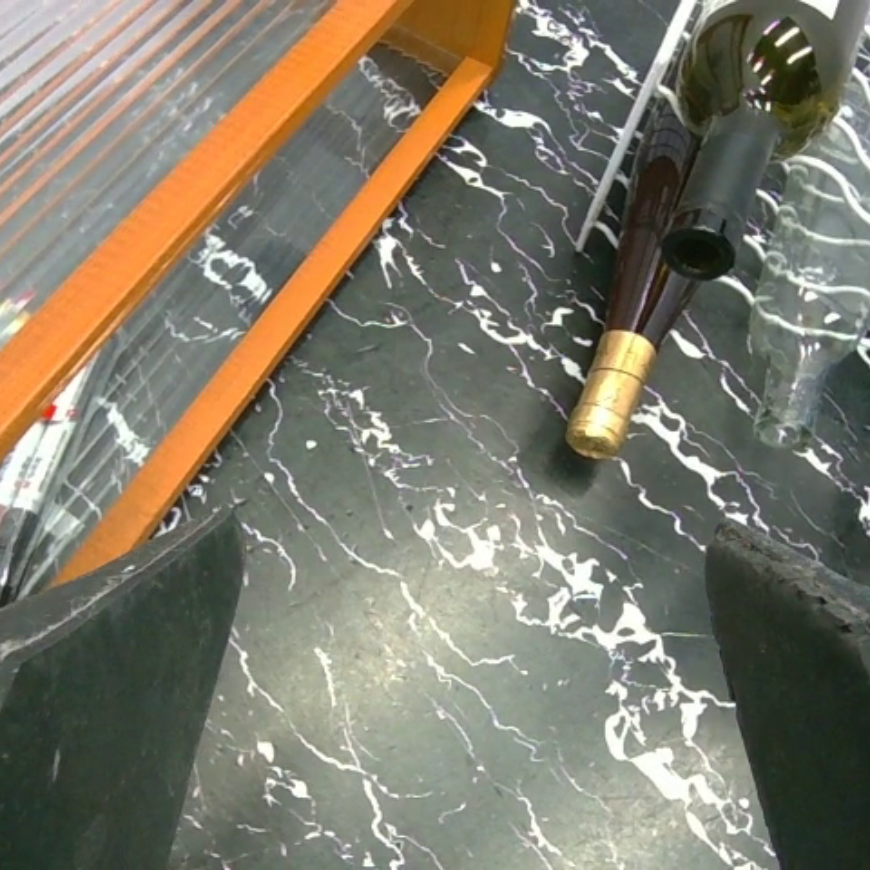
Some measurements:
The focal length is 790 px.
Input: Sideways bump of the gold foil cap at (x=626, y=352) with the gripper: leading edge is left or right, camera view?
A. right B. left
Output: A.
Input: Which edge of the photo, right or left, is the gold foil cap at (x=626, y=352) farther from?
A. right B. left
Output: B.
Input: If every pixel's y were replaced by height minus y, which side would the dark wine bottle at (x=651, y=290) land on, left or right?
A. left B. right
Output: B.
